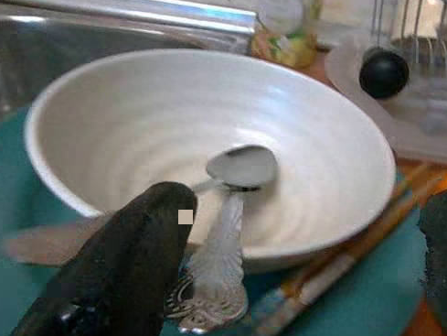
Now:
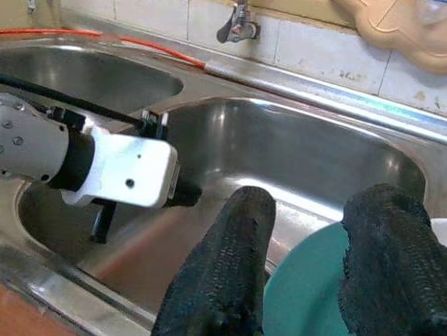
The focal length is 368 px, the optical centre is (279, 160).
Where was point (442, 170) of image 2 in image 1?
[232, 53]
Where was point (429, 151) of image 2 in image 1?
[221, 40]
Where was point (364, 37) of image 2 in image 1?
out of view
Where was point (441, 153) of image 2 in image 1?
[235, 41]
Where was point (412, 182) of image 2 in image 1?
hidden
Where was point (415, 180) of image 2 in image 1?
hidden
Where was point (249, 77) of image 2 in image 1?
out of view
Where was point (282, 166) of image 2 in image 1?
hidden
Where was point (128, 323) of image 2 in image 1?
out of view
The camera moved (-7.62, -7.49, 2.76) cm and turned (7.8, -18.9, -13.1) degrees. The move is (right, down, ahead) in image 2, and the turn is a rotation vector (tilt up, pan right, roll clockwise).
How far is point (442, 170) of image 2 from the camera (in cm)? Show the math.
In image 1: (232, 53)
Lens distortion: small
With the camera's turn undone = (232, 53) rotated by (-7.8, 18.9, 13.1) degrees = (373, 110)
Shift in x = 373 − 442 = -69 px
Pixels from centre = 373 − 279 = 94 px
Depth = (focal length × move right − pixels from centre × move ahead) ÷ shift = (368 × (-7.62) − 94 × 2.76) ÷ (-69) = (-2804.16 − 259.44) ÷ (-69) = -3063.6 ÷ (-69) = 44.4 cm
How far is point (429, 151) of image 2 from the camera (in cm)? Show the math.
In image 1: (221, 40)
Lens distortion: small
With the camera's turn undone = (221, 40) rotated by (-7.8, 18.9, 13.1) degrees = (365, 96)
Shift in x = 365 − 429 = -64 px
Pixels from centre = 365 − 279 = 86 px
Depth = (focal length × move right − pixels from centre × move ahead) ÷ shift = (368 × (-7.62) − 86 × 2.76) ÷ (-64) = (-2804.16 − 237.36) ÷ (-64) = -3041.52 ÷ (-64) = 47.5 cm
